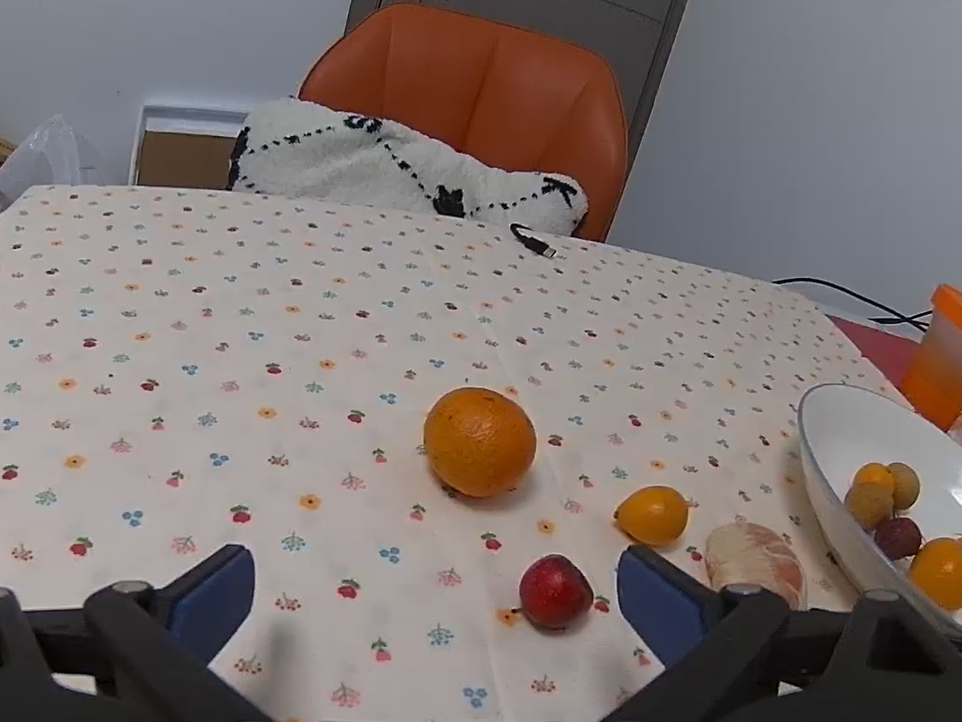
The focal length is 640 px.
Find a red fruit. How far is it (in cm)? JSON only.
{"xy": [557, 594], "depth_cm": 19.0}
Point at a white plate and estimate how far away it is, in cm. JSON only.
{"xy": [852, 428], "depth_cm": 32.3}
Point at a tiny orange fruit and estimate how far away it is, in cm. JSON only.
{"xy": [652, 512], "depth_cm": 23.4}
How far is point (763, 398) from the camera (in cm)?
37.0
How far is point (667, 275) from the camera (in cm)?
50.9
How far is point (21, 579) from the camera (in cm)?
16.0
